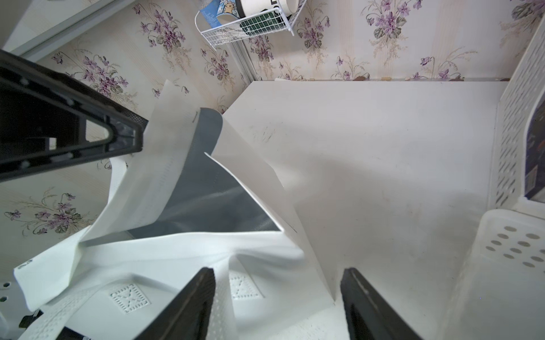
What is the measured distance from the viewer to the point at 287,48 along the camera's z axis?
657 mm

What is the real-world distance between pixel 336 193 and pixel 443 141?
21.3cm

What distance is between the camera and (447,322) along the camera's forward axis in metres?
0.221

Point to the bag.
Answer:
(176, 256)

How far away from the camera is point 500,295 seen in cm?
21.7

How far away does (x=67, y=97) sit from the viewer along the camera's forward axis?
96 mm

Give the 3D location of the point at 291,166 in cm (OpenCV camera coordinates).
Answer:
(4.1, -0.6, 45.7)

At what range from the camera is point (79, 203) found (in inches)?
21.28

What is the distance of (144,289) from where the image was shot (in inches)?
6.79

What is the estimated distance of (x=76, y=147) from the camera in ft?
0.307

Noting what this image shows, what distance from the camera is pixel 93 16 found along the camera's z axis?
45.4 centimetres

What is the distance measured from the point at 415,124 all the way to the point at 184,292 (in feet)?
1.568

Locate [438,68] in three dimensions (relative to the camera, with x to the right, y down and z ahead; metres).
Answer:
(0.398, -0.228, 0.462)

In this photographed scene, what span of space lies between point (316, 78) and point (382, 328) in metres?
0.708

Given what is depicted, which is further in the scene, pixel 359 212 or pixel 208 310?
pixel 359 212

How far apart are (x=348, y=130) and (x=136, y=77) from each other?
24.46 inches

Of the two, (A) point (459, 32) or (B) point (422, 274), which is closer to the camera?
(B) point (422, 274)

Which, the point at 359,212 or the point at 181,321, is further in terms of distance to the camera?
the point at 359,212
